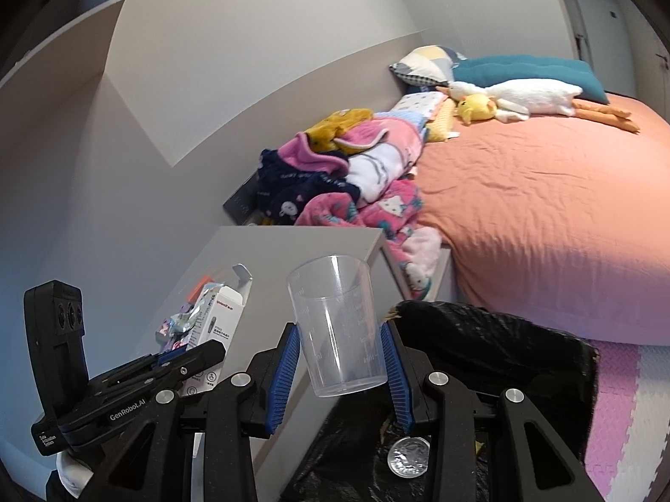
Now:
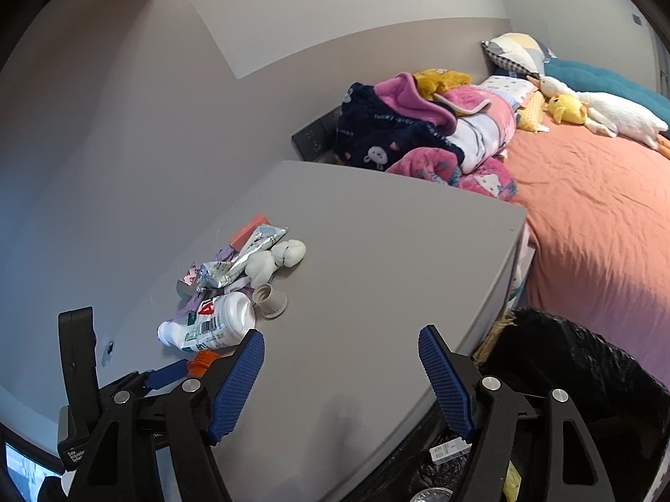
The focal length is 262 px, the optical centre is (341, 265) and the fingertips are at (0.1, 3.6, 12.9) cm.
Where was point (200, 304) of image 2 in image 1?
[173, 345]
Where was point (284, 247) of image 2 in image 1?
[225, 297]
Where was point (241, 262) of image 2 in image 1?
[196, 312]
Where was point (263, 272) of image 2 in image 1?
[212, 316]
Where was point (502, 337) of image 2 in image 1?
[399, 330]
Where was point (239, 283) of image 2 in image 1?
[196, 326]
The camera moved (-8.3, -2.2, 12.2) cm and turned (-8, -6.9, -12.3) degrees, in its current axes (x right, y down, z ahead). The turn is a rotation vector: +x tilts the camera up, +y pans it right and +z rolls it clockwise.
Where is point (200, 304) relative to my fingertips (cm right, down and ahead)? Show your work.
In image 1: (173, 345)
Lens distortion: too large to triangulate
Estimated depth: about 26.7 cm
Right of the camera: about -16.1 cm
Down from the camera: about 4.6 cm
Offset = (right, down, depth) - fingertips = (-16.1, 4.6, 26.7) - (0.1, 3.6, 12.9) = (-16.2, 1.0, 13.8) cm
Would closing now pinch that exact spot? no
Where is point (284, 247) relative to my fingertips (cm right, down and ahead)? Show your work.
In image 1: (225, 297)
Lens distortion: too large to triangulate
Estimated depth: about 29.2 cm
Right of the camera = (x - centre x) * depth / focal length = (284 - 341) * 29.2 / 262 = -6.4 cm
Down from the camera = (y - centre y) * depth / focal length = (247 - 265) * 29.2 / 262 = -2.0 cm
Offset = (right, down, depth) - fingertips = (-6.4, -2.0, 29.2) - (0.1, 3.6, 12.9) = (-6.5, -5.6, 16.3) cm
Would closing now pinch that exact spot? no
